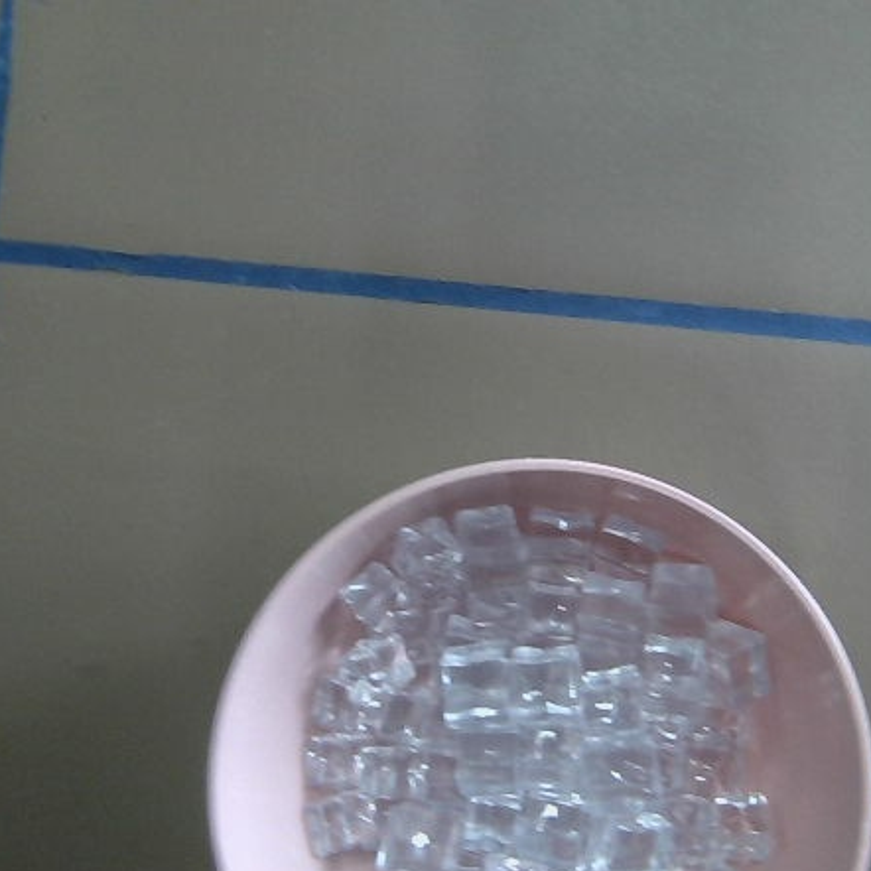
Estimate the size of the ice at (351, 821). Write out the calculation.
Real size ≈ 2.5 cm
Edge pixels: (306, 829), (376, 818)
Size in pixels = √((376 - 306)² + (829 - 818)²) = 71 px
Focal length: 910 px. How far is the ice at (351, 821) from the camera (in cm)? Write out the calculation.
Depth = focal length × real size / size in pixels = 910 × 2.5 / 71 = 32.0 cm
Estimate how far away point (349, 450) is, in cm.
37.8
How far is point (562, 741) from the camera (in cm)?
31.9
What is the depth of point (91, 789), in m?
0.385
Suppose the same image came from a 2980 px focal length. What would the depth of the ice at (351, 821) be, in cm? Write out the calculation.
Depth = focal length × real size / size in pixels = 2980 × 2.5 / 71 = 104.9 cm
